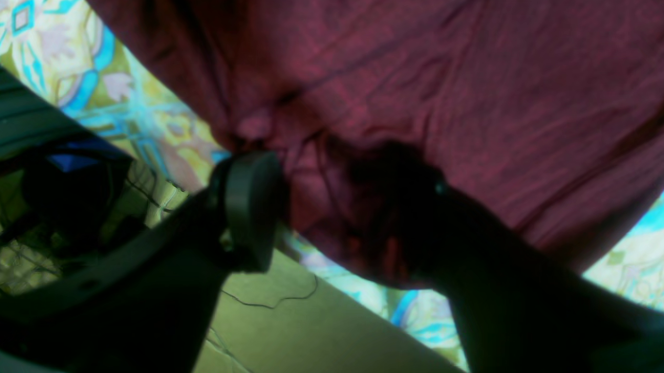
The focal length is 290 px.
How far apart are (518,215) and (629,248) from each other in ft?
0.198

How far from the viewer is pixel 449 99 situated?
0.374 feet

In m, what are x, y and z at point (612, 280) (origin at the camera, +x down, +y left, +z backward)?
(0.047, -0.141, -0.142)

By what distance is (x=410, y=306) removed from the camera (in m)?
0.153

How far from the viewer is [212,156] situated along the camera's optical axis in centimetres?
13.0

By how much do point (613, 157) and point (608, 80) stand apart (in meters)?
0.032

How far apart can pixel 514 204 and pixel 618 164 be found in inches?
1.72

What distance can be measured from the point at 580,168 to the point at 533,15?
6.7 centimetres

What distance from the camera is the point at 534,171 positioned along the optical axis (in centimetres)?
12.4

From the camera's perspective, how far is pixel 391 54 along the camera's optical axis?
0.110 metres

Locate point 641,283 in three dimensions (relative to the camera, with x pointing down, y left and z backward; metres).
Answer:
(0.049, -0.156, -0.142)

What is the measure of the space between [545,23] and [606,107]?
0.145ft

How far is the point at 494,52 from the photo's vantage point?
0.107 metres

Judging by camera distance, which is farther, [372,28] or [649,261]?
[649,261]

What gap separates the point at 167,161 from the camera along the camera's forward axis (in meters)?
0.133

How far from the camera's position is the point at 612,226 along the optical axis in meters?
0.131

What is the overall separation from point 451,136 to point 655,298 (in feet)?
0.472

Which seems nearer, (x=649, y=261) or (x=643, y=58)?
(x=643, y=58)

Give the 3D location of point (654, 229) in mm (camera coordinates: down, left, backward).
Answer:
(20, -151, -131)

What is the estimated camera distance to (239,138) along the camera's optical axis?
0.387 feet
